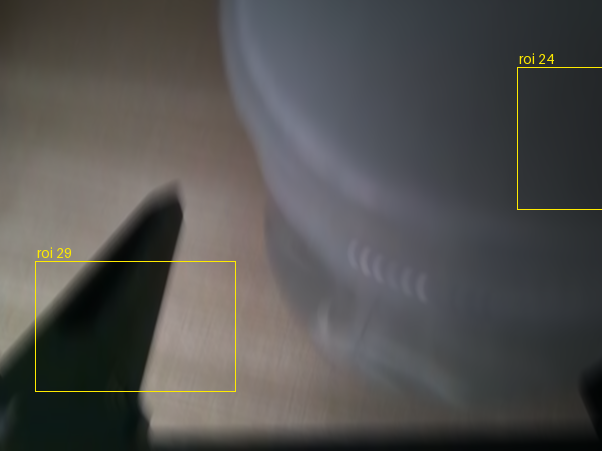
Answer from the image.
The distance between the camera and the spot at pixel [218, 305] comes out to 23 cm.
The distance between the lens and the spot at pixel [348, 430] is 20 cm.
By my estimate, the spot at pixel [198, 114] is 28 cm from the camera.
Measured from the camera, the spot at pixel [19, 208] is 26 cm away.
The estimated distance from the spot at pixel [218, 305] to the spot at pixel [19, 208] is 15 cm.
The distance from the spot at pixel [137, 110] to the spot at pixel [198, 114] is 4 cm.
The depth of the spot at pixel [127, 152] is 27 cm.
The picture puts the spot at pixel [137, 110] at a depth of 28 cm.
